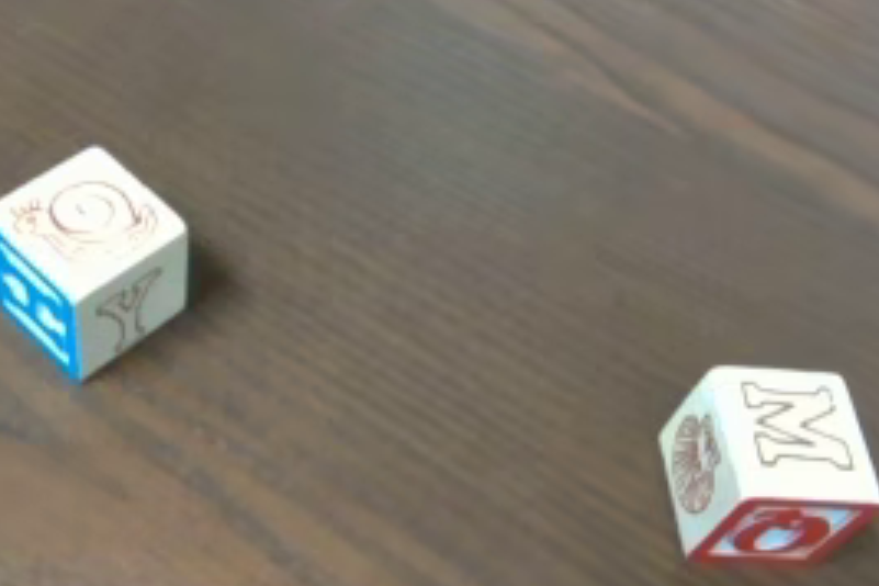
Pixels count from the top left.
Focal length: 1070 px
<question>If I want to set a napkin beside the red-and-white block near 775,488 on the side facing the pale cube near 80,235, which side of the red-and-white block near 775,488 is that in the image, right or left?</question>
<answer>Left.</answer>
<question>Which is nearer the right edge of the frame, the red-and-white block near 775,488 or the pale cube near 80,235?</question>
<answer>The red-and-white block.</answer>
